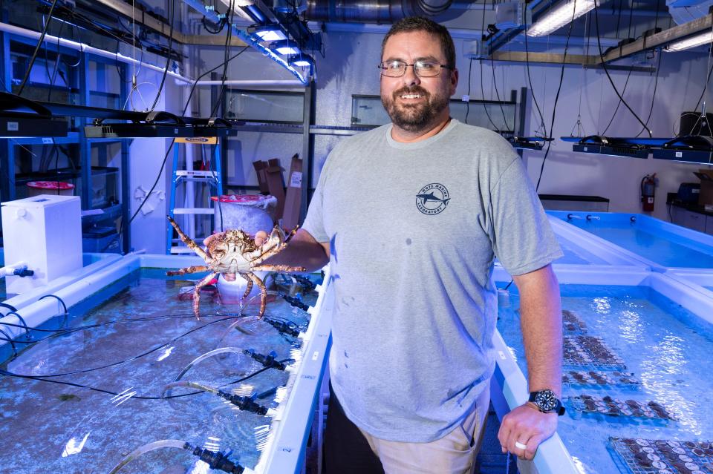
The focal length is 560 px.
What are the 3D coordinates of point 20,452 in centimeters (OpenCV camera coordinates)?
(-102, 66, 172)

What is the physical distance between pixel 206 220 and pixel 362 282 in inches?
268

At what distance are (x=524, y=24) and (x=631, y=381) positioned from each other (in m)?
3.08

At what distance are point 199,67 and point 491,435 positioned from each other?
6.86 metres

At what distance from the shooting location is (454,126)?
4.90 ft

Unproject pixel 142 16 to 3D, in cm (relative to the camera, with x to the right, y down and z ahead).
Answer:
(-174, -179, 459)

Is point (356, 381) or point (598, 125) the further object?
point (598, 125)

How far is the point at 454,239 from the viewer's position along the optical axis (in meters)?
1.39

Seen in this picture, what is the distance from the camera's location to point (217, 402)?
2.07 meters

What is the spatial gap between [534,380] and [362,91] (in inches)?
284

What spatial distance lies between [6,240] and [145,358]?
120cm

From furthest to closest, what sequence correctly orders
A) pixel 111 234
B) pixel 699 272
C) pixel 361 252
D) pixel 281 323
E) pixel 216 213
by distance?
1. pixel 111 234
2. pixel 216 213
3. pixel 699 272
4. pixel 281 323
5. pixel 361 252

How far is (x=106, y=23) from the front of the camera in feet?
17.1

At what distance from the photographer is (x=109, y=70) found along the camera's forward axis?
650 centimetres

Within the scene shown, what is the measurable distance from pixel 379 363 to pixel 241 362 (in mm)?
1133

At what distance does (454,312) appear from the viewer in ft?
4.65

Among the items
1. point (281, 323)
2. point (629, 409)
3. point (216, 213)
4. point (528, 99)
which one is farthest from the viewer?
point (528, 99)

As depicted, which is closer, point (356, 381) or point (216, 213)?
point (356, 381)

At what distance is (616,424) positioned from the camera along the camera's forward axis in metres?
2.10

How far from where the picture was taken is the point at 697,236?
18.2 feet

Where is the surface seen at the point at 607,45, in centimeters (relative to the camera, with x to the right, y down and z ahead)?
(328, -250, 735)

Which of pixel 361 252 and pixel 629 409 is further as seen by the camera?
pixel 629 409

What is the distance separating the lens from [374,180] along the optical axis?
4.94 ft
